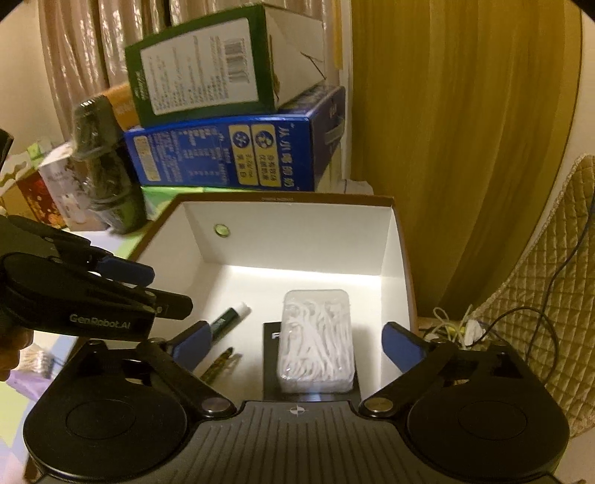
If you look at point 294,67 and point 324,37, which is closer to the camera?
point 294,67

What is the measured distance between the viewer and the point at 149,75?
0.852 feet

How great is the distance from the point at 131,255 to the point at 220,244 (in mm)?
132

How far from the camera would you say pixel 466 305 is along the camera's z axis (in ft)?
2.396

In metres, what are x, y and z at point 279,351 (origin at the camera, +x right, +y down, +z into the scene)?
(-0.013, 0.077, 0.219)

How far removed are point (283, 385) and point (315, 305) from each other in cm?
7.3

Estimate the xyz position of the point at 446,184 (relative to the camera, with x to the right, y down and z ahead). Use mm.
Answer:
(310, -147, 497)

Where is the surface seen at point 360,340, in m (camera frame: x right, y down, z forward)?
(0.071, 0.090, 0.287)

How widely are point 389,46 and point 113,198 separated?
528mm

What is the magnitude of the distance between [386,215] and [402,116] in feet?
0.871

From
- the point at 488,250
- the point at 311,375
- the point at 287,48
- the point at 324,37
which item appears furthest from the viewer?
the point at 488,250

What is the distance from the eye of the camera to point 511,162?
16.26 inches

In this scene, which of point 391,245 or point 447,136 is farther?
point 447,136

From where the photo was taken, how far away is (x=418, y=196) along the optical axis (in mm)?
528

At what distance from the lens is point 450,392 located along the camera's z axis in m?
0.055

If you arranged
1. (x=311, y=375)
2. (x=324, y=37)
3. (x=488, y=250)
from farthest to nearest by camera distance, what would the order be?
(x=488, y=250) > (x=324, y=37) > (x=311, y=375)

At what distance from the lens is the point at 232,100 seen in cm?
26.8

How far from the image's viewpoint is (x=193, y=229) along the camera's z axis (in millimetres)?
344

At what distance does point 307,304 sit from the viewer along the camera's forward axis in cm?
24.1

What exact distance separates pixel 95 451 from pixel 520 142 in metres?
0.642

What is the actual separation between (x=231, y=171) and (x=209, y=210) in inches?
2.21

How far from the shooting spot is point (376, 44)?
341 mm

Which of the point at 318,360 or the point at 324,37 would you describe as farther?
the point at 324,37
